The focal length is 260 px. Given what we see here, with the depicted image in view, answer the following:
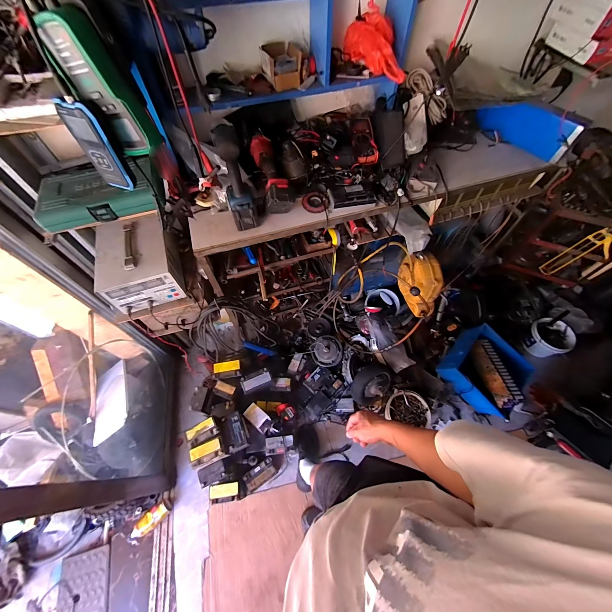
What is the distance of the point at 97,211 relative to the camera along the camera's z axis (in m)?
0.647

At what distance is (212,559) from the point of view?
3.775 ft

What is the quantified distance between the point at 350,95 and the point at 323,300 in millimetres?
886

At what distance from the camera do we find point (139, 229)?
833mm

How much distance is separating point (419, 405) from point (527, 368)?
601 millimetres

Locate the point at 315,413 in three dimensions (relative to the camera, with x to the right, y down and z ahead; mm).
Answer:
(46, 533, 1311)

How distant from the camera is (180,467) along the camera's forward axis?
1312 mm

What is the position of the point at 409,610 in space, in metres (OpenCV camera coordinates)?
(0.081, 0.237, 0.207)

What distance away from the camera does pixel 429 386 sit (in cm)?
141.6

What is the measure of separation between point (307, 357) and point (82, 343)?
3.426 feet

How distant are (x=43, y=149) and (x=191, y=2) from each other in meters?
0.539

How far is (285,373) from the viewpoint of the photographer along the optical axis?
1.447 meters

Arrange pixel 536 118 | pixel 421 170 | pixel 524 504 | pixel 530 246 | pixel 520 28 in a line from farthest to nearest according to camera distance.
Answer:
pixel 530 246 → pixel 520 28 → pixel 536 118 → pixel 421 170 → pixel 524 504

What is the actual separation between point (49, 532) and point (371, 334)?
1823 mm

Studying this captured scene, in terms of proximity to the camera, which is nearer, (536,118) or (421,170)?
(421,170)

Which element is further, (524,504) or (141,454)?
(141,454)

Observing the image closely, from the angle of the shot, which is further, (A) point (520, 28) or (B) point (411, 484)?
(A) point (520, 28)

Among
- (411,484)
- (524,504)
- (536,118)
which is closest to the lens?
(524,504)

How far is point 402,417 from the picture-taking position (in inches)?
51.96

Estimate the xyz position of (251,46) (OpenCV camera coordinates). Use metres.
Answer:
(-0.174, -0.828, 0.846)

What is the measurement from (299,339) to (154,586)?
1243mm

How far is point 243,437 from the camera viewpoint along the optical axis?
3.723 feet

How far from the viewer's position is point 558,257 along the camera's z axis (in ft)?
4.632
